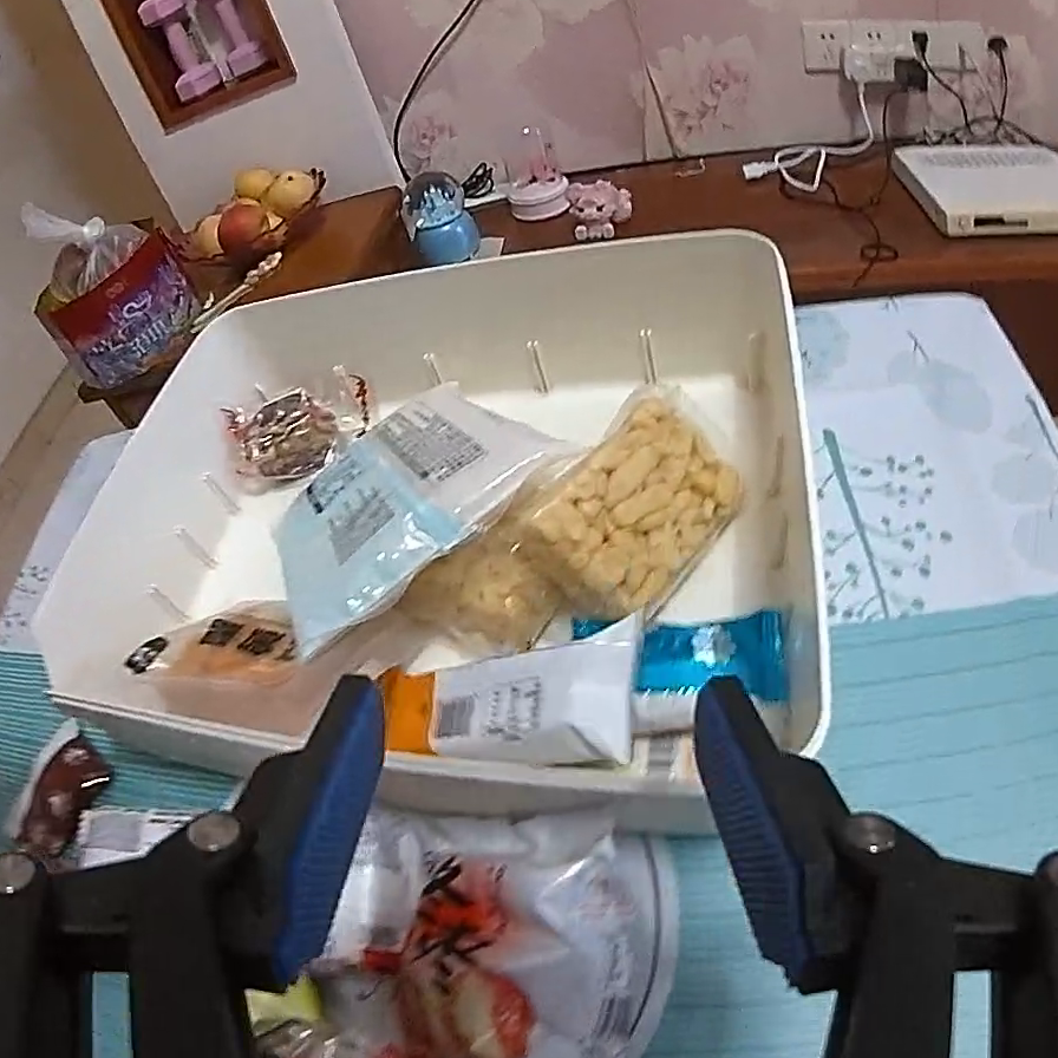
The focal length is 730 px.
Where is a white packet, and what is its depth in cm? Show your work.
Pixel: (441, 464)
Edge pixels: (286, 594), (499, 416)
Apparent span = sqrt((499 - 286)**2 + (594 - 416)**2) = 278 px
Physical span ~ 11.6 cm
Distance from the camera = focal length * physical span / apparent span = 730 * 11.6 / 278 = 30.5 cm
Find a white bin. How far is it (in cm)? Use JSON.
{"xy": [697, 305], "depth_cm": 33.6}
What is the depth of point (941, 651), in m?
0.248
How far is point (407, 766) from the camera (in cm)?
18.7
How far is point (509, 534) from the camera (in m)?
0.275
